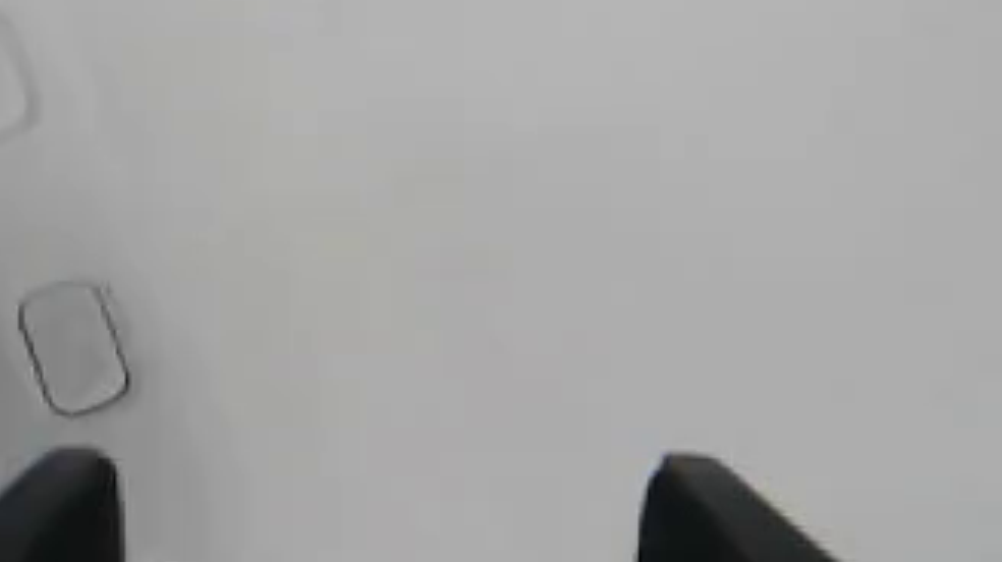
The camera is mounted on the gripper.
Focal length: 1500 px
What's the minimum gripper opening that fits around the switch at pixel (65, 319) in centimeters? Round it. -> 1
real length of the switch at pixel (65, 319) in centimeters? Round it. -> 2
